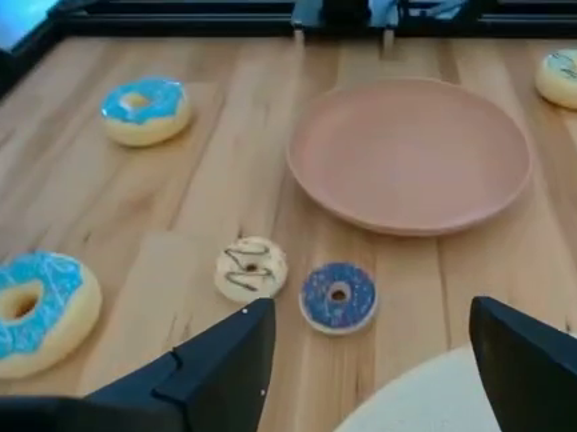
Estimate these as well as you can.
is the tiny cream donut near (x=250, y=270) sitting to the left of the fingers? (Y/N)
Y
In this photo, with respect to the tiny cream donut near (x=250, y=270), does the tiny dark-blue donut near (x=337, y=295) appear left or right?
right
